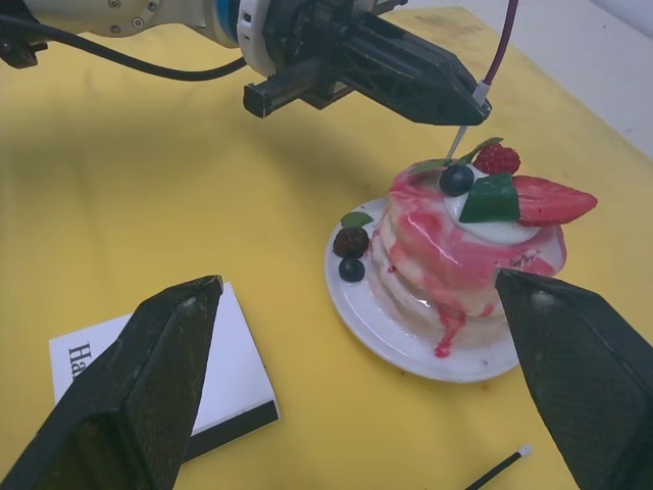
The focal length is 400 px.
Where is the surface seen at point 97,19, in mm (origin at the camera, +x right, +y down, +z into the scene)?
(-119, -117, 203)

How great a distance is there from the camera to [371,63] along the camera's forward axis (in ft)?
0.593

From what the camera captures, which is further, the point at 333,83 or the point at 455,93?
the point at 333,83

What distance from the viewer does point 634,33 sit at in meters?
0.535

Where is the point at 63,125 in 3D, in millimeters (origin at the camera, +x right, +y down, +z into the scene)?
(-184, -84, 275)

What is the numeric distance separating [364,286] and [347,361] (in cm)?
3.9

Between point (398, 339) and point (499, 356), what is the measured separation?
5.1cm

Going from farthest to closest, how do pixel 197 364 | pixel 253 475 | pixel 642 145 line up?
1. pixel 642 145
2. pixel 253 475
3. pixel 197 364

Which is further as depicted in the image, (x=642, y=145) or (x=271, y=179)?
(x=642, y=145)

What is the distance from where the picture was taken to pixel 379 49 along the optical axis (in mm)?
181

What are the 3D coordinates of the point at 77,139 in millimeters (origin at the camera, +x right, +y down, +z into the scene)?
(-170, -72, 267)

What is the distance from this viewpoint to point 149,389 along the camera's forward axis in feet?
0.207

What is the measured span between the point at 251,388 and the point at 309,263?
0.079 meters

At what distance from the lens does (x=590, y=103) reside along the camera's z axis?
0.402 m

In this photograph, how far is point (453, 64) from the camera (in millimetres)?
176

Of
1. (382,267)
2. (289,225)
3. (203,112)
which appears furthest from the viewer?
(203,112)

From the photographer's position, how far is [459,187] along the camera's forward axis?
0.549 ft

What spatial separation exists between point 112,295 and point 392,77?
174 mm

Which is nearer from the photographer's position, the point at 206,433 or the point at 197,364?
the point at 197,364

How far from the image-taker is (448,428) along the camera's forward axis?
0.605 feet

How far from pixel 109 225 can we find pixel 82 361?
0.086 meters

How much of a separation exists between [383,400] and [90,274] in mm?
164

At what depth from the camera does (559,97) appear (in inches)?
14.97
